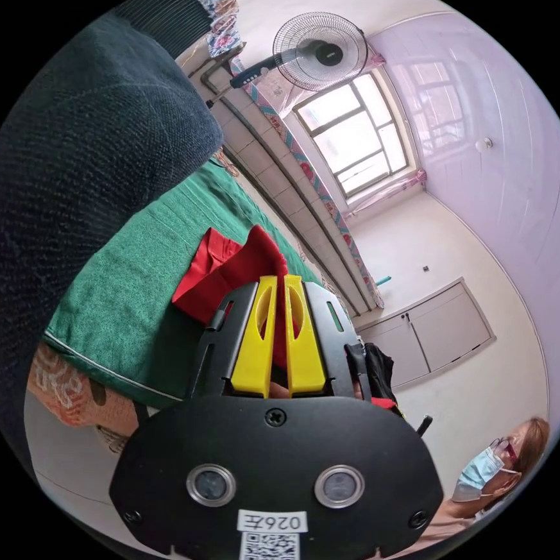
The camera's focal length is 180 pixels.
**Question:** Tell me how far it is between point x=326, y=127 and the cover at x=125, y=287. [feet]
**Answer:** Around 17.0 feet.

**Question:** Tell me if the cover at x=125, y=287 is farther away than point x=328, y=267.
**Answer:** Nope.

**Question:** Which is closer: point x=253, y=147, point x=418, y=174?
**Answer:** Point x=253, y=147.

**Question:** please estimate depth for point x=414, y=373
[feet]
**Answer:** Around 9.0 feet.

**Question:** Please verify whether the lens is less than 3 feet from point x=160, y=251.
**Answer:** Yep.

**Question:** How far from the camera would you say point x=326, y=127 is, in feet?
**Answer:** Around 11.4 feet.

